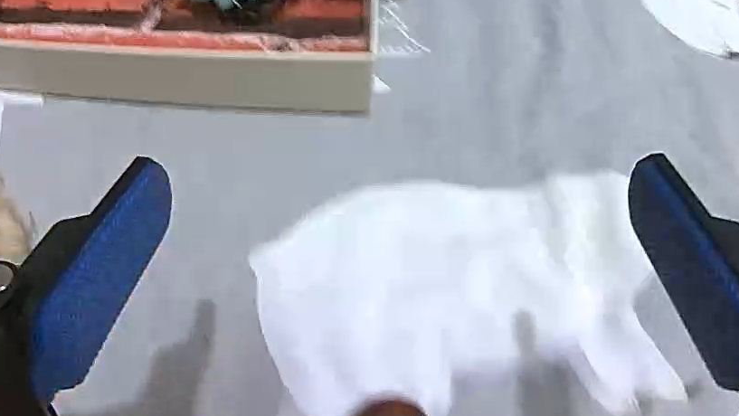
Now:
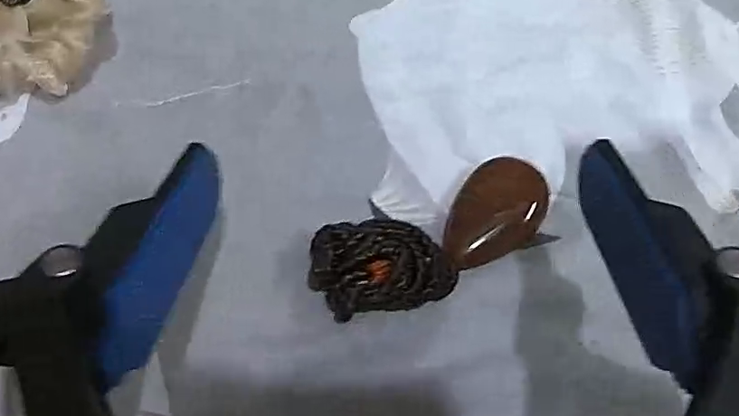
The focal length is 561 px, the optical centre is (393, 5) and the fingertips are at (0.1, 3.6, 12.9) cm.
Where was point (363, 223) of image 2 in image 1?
out of view
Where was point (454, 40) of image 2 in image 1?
[350, 271]
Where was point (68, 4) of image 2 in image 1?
out of view
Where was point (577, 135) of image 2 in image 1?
[469, 358]
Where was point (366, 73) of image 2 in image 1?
[263, 313]
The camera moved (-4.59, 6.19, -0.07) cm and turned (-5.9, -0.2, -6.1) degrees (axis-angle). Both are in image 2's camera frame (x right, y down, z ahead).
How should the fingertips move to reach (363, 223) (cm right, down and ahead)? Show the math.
Same point in image 1: out of view, so can't triangulate
Depth ≈ 13.2 cm
Right of the camera ≈ -0.7 cm
Down from the camera ≈ 5.4 cm
Offset = (right, down, depth) - fingertips = (-0.7, 5.4, 13.2) - (0.1, 3.6, 12.9) = (-0.8, 1.8, 0.3) cm
Between the fingers? maybe
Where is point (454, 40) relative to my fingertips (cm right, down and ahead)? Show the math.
Same point in image 1: (350, 271)
Lens distortion: too large to triangulate
Depth ≈ 19.7 cm
Right of the camera = (x - centre x) × depth / focal length = (454 - 393) × 19.7 / 561 = 2.1 cm
Down from the camera = (y - centre y) × depth / focal length = (40 - 5) × 19.7 / 561 = 1.2 cm
Offset = (right, down, depth) - fingertips = (2.1, 1.2, 19.7) - (0.1, 3.6, 12.9) = (2.0, -2.4, 6.8) cm
Between the fingers? no
